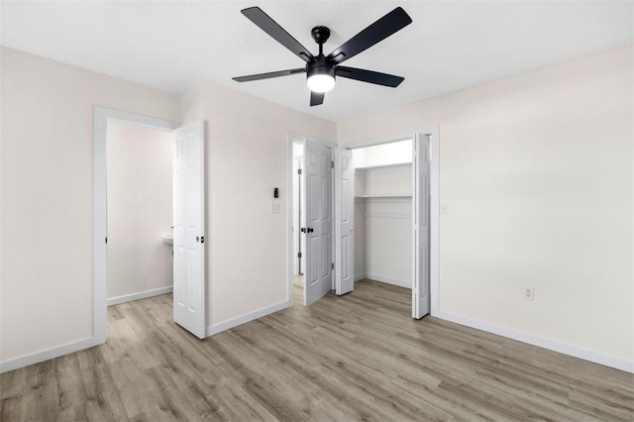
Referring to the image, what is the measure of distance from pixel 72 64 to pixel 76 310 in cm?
217

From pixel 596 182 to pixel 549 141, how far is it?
1.65ft

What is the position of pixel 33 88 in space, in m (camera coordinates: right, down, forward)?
(-2.33, -1.00, 2.36)

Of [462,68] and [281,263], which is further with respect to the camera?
[281,263]

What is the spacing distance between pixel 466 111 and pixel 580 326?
224 centimetres

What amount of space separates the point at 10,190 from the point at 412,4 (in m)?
3.23

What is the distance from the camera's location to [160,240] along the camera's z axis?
4145 millimetres

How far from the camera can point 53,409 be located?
6.05ft

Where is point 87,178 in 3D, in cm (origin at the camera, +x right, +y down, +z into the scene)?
(-209, -29, 262)

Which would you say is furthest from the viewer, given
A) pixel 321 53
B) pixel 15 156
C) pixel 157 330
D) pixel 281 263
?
pixel 281 263

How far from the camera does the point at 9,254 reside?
227 cm

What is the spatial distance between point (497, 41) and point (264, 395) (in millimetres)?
3108

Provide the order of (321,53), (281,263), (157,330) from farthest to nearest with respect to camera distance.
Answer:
(281,263), (157,330), (321,53)

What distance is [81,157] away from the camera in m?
2.59

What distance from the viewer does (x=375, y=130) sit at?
3.88 meters

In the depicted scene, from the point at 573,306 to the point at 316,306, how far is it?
255 cm

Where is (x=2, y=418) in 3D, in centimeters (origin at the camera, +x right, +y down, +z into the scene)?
(-192, 127, 176)

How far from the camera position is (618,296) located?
2309 millimetres

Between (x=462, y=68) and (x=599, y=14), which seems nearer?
(x=599, y=14)

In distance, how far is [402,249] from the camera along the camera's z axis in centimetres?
446

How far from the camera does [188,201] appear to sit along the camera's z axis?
9.80 ft

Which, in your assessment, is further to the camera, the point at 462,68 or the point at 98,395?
the point at 462,68

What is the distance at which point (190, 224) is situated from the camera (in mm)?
2961
